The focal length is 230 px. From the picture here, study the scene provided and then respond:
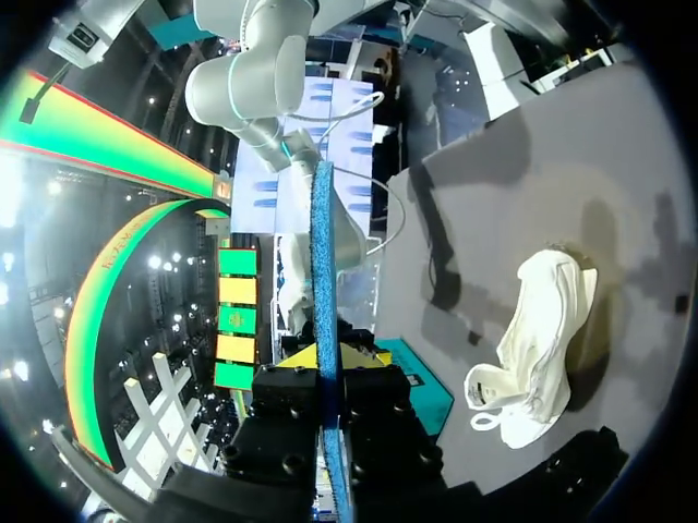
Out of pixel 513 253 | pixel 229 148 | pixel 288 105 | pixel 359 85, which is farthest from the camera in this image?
pixel 229 148

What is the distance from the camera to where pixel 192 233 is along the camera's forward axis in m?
6.337

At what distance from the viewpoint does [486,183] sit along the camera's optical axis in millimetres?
375

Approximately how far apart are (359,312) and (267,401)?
4.613 meters

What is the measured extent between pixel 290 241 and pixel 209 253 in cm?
795.0

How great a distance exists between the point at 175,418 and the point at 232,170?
25.915 ft

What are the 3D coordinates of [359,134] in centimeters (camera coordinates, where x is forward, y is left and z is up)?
(223.7, -21.4, 135.5)

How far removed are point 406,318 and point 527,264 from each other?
60.2cm

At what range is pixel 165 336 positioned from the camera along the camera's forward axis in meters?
4.936

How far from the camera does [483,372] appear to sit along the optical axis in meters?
0.201

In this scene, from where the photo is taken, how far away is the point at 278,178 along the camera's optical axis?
2105mm

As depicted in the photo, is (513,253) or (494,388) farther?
(513,253)

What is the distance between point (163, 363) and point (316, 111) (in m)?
6.183

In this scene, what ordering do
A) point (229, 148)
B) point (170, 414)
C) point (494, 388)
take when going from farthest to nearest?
point (229, 148)
point (170, 414)
point (494, 388)

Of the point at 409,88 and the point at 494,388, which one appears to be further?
the point at 409,88

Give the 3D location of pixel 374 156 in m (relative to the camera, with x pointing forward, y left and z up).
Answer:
(2.848, -0.468, 1.380)

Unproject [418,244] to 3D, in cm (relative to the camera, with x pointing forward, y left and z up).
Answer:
(69.4, -24.6, 4.7)

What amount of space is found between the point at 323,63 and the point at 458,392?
6.100m

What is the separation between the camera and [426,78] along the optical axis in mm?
1806

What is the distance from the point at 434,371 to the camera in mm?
531

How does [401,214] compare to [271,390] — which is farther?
[401,214]

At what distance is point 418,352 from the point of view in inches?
25.11

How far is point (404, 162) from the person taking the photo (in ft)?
8.463
